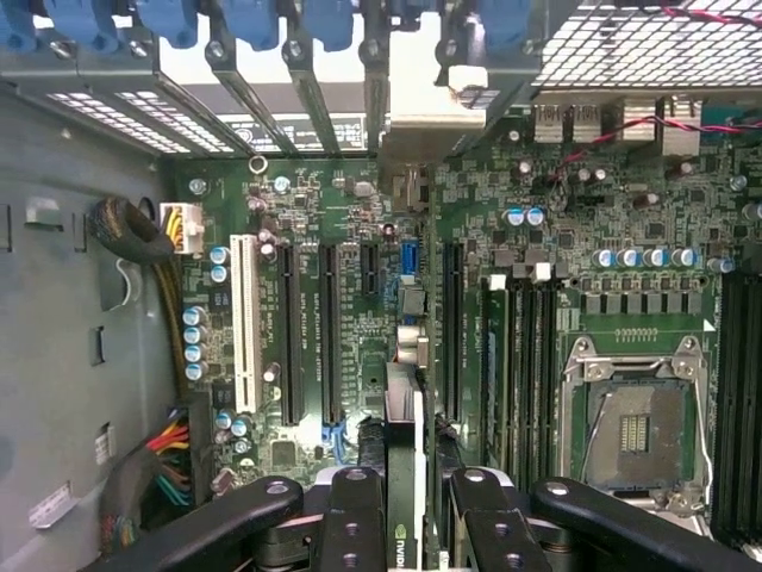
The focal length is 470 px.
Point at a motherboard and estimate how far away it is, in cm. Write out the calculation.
Location: (551, 297)
Opposite edges: (183, 316), (720, 323)
Span in pixels = √((720 − 183)² + (323 − 316)²) = 537 px
Real span ≈ 27.2 cm
Distance = focal length × real span ÷ span in pixels = 470 × 27.2 ÷ 537 = 23.8 cm
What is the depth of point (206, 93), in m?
0.144
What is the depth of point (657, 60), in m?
0.166
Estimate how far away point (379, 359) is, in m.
0.238
